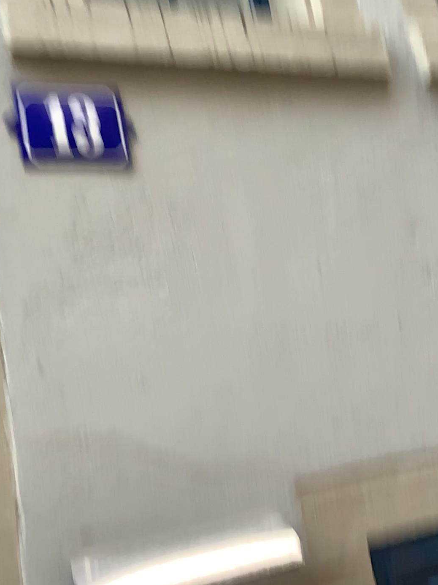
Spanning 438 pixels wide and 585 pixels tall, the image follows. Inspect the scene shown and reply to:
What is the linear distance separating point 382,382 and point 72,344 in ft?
2.06

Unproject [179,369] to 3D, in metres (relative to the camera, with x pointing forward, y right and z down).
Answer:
(1.24, -0.07, 0.14)

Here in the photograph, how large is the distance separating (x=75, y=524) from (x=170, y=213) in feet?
1.91

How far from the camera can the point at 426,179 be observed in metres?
1.58

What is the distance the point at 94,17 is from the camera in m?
1.38

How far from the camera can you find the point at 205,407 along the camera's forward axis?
1233 millimetres

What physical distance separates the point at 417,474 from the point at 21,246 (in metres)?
0.88

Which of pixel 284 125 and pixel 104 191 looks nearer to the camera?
pixel 104 191

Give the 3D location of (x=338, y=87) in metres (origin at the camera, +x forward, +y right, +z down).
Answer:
(1.56, 0.28, -0.48)

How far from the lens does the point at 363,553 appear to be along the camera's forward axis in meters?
1.27

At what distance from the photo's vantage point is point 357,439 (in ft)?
4.36

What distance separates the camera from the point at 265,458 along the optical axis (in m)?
1.25

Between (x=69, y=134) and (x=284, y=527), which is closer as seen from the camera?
(x=284, y=527)

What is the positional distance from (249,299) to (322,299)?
0.16 meters

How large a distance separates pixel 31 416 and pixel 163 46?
2.57 ft

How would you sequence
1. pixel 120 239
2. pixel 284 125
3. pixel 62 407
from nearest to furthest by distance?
pixel 62 407
pixel 120 239
pixel 284 125

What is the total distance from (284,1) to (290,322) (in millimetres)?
859

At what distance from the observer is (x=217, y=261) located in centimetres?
133

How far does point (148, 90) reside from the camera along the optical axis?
138 centimetres

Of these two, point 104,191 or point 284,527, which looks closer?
point 284,527

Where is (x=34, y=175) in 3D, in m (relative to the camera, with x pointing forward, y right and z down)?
(1.24, -0.34, -0.21)

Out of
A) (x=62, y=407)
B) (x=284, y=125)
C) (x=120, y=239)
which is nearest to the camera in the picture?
(x=62, y=407)

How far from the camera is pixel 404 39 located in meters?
1.69
